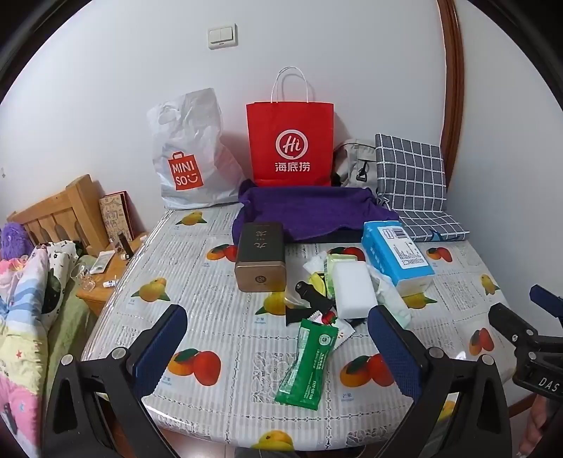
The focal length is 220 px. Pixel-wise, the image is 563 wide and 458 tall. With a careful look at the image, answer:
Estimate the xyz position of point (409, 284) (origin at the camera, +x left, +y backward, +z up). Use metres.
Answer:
(-0.222, -0.313, -0.067)

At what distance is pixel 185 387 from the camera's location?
0.755ft

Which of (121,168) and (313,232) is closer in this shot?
(313,232)

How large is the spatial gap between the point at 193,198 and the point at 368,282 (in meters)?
0.487

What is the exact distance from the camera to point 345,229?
43.4 cm

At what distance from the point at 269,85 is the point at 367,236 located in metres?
0.523

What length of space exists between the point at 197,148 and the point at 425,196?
0.645 m

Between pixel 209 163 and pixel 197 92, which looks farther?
pixel 209 163

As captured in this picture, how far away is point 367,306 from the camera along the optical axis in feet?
0.831

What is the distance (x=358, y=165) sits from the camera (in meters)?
0.578

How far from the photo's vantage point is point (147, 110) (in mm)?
538

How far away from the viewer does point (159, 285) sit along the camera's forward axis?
0.373 metres

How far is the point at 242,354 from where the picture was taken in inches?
10.85

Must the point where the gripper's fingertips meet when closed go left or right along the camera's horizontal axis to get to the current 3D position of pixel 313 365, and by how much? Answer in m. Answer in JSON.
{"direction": "right", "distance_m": 0.047}

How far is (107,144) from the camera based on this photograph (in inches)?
23.17

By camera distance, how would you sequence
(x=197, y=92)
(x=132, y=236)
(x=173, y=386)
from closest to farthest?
(x=173, y=386) < (x=197, y=92) < (x=132, y=236)

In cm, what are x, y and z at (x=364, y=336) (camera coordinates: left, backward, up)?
(-12.9, -28.6, -13.8)

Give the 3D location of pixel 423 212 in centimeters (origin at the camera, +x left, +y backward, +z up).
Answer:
(-43.7, -53.8, 9.6)

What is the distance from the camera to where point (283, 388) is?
23.3cm

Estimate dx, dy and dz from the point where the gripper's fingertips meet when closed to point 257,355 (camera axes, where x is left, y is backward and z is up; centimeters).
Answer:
(2.9, -14.5, -12.1)

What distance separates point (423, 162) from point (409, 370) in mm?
664

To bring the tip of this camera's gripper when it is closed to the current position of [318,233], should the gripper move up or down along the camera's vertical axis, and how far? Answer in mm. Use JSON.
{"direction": "up", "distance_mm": 57}

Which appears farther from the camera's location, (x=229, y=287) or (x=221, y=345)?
(x=229, y=287)

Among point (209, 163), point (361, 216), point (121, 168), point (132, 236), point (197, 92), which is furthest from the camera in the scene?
point (132, 236)

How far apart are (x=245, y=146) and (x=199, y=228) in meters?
0.321

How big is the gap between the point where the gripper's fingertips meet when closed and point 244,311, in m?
0.221

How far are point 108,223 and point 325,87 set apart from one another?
995 millimetres
